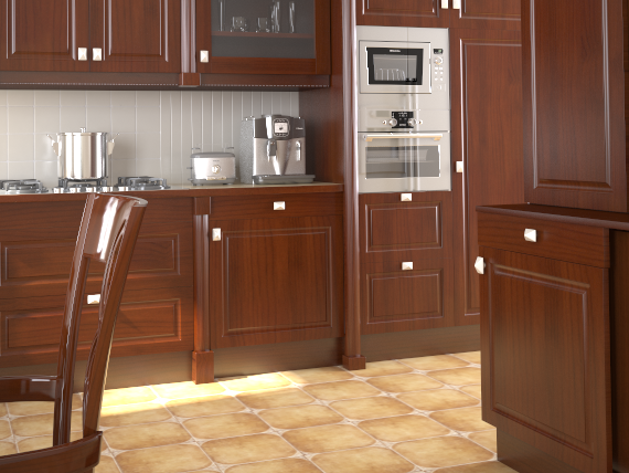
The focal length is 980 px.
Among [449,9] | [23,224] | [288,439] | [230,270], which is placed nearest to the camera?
[288,439]

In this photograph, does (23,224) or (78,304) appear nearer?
(78,304)

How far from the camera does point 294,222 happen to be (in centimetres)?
431

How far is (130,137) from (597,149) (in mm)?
2506

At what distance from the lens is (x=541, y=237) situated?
9.04ft

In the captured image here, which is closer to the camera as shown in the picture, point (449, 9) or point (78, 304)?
point (78, 304)

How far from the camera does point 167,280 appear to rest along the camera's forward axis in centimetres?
413

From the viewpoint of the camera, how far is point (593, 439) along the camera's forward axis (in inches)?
102

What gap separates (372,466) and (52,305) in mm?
1557

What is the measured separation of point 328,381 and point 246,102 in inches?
57.1

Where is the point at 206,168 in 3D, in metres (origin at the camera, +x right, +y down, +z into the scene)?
(-0.48, -0.31, 4.39)

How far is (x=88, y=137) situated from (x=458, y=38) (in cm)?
176

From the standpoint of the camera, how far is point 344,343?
4461 mm

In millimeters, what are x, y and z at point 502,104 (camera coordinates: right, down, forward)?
(906, -632, 4643)

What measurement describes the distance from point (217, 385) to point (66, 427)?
2.82 m

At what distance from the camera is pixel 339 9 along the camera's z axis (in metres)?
4.32

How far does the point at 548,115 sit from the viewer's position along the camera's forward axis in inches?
116

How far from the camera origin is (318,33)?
4400 millimetres

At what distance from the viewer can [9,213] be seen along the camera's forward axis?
3.88m

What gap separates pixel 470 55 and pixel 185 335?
184cm

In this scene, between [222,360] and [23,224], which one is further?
[222,360]

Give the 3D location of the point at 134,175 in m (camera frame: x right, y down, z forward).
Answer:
(-0.85, -0.29, 4.62)

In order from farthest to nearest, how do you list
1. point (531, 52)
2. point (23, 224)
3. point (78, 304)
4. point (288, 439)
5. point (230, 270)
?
point (230, 270) > point (23, 224) > point (288, 439) > point (531, 52) > point (78, 304)
